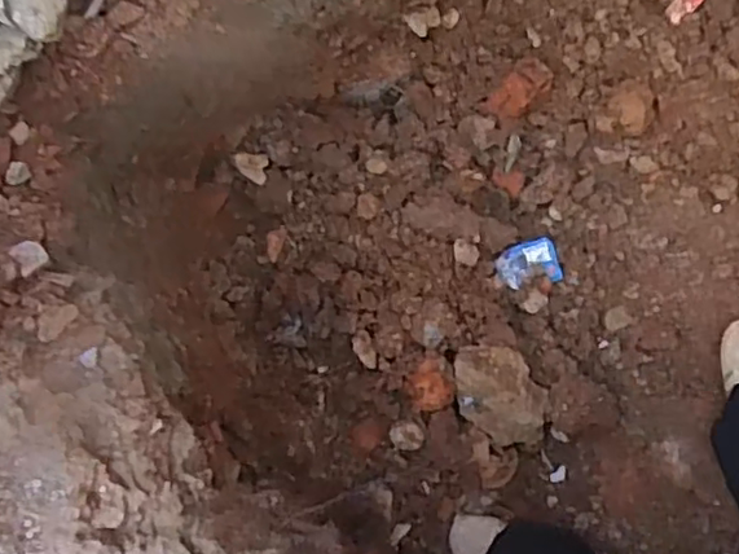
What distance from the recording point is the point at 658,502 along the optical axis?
48.08 inches

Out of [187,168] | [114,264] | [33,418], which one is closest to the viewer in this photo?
[33,418]

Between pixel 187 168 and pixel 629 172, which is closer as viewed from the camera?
pixel 187 168

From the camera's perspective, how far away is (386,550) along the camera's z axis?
111.4 centimetres

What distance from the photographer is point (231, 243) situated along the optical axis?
1.279m

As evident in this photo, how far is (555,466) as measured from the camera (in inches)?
50.21

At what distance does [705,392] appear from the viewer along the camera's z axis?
1218mm

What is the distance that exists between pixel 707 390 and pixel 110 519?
925 millimetres

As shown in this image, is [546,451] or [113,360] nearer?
[113,360]

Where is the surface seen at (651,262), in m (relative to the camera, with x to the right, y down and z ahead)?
(0.455, -0.024, 1.228)

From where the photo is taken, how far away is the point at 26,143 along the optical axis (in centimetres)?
87.6

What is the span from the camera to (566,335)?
1.235 meters

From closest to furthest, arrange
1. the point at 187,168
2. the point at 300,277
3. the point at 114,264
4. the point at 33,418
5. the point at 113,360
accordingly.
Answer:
the point at 33,418 < the point at 113,360 < the point at 114,264 < the point at 187,168 < the point at 300,277

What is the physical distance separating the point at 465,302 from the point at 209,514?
1.684 ft

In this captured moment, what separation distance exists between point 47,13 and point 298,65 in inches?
16.68

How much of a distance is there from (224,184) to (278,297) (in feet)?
0.666

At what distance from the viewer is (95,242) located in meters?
0.894

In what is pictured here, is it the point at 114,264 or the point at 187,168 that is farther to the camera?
the point at 187,168

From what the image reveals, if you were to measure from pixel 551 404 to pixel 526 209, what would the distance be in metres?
0.313

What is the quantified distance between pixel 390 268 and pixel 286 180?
8.51 inches

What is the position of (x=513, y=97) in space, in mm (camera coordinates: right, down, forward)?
(230, -286, 1219)

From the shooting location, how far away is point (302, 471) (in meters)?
1.134

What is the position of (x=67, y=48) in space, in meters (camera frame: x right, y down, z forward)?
(-0.338, -0.256, 0.865)
